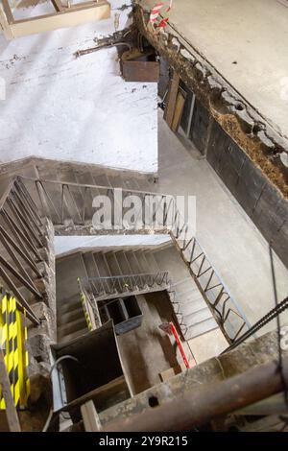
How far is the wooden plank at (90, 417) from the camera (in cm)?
170.0
